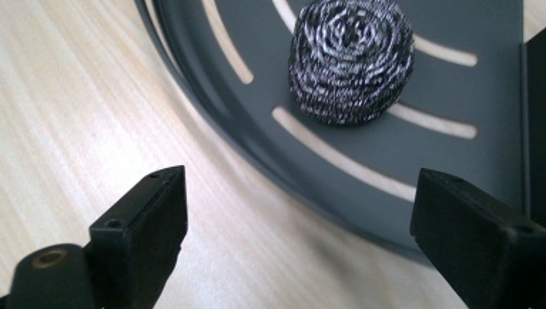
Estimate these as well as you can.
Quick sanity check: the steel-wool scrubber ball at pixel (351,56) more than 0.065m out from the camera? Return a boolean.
True
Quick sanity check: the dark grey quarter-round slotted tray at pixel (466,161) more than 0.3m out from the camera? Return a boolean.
False
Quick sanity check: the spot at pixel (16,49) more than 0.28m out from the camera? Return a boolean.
False
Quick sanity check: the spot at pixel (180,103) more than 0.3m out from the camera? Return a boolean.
False
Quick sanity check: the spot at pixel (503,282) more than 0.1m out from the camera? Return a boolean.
False
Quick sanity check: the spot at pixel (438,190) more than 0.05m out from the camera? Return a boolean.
True
